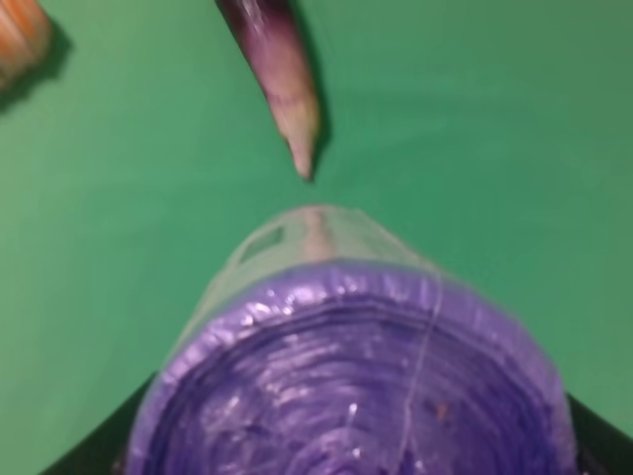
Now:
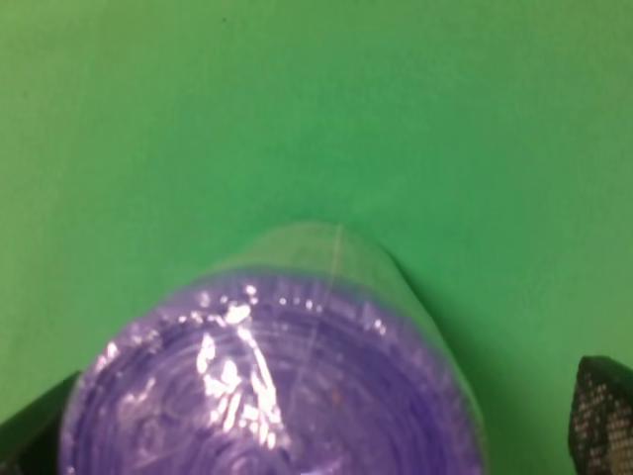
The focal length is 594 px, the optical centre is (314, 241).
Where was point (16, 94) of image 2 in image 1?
[107, 265]
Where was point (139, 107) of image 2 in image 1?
[182, 271]
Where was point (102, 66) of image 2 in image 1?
[162, 248]
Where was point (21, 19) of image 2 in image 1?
[115, 222]
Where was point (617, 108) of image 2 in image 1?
[471, 268]
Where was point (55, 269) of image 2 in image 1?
[118, 374]
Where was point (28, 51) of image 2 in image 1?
[117, 241]
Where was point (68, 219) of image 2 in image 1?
[130, 341]
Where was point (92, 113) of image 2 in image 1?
[153, 275]
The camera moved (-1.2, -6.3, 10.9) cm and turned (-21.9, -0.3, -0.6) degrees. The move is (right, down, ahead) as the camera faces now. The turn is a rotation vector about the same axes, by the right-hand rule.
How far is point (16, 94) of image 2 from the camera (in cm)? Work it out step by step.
Match in image 1: (107, 265)
Lens distortion: small
With the camera's turn undone = (107, 265) rotated by (21.9, 0.3, 0.6) degrees = (99, 27)
Shift in x = 99 - 16 = 83 px
Pixels from centre = 99 - 314 = -215 px
Depth = (focal length · move right - pixels from centre · move ahead) / shift = (594 · (-1.2) - (-215) · 10.9) / 83 = (-712.8 - (-2343.5)) / 83 = 1630.7 / 83 = 19.6 cm
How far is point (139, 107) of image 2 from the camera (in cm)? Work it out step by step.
Match in image 1: (182, 271)
Lens distortion: small
With the camera's turn undone = (182, 271) rotated by (21.9, 0.3, 0.6) degrees = (179, 35)
Shift in y = 35 - 107 = -72 px
Pixels from centre = 35 - 241 = -206 px
Depth = (focal length · move down - pixels from centre · move ahead) / shift = (594 · (-6.3) - (-206) · 10.9) / (-72) = (-3742.2 - (-2245.4)) / (-72) = -1496.8 / (-72) = 20.8 cm
